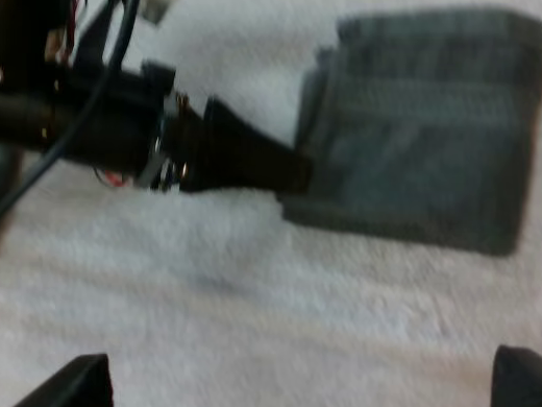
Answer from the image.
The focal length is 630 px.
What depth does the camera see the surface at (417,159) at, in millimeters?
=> 385 mm
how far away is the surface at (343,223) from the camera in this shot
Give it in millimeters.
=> 396 mm
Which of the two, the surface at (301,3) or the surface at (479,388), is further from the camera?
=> the surface at (301,3)
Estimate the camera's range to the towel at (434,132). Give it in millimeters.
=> 384 mm
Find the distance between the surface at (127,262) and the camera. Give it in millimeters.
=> 462 mm
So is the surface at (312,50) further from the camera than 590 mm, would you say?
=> no
